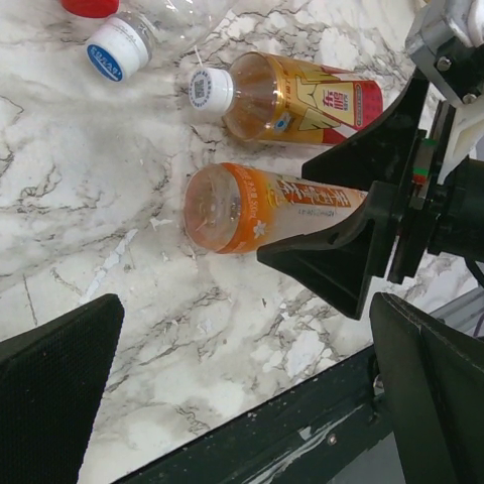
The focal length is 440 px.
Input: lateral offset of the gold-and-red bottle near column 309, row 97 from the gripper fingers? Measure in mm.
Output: right by 41
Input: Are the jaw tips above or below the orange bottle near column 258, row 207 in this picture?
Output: Below.
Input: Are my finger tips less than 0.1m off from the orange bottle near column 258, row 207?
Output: No.
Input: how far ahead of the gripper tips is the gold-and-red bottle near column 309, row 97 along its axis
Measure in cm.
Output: 21.5
